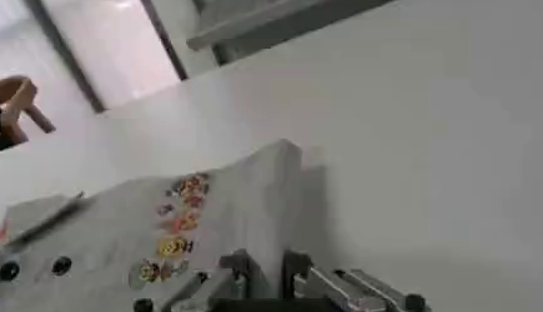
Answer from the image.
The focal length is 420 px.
1. the camera and pixel 426,172 more than 590 mm apart?
no
2. Find the real distance, not the image one, between the T-shirt near 114,263 and pixel 445,196. In mm, please.
210 mm
3. What's the depth of the T-shirt near 114,263 in this frame, in mm?
266 mm
4. Along the viewing direction, how far away is pixel 202,255, in mm?
247 mm
5. Please compare pixel 471,275 and pixel 164,74 and say which is nearer to the camera.
pixel 471,275
6. Would pixel 109,76 be more than 1000 mm from the camera in this shot?
yes
7. what is distance of pixel 471,94 to the camera
In mm, please.
312 mm
